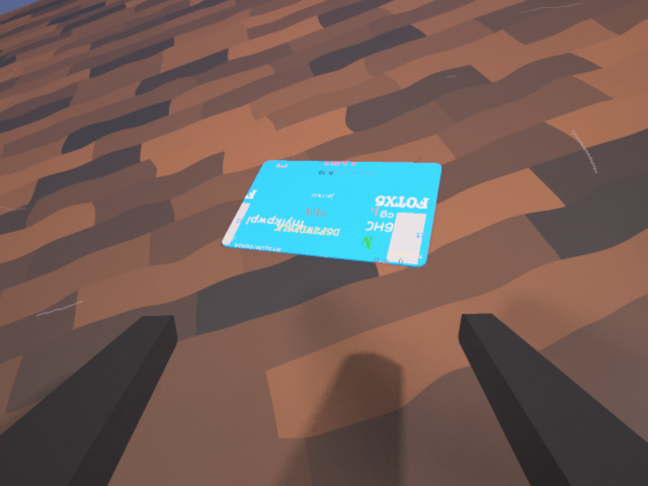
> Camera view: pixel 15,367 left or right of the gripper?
Left, I think.
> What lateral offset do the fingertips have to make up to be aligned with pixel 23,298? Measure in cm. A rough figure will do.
13 centimeters to the left, approximately.
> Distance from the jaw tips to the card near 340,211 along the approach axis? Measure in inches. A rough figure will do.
Estimated 3 inches.
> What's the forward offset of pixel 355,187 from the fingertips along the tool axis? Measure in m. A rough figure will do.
0.08 meters or so.
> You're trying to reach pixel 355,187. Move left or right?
Right, judging by the image.
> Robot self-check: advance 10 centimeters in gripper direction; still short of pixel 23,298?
No
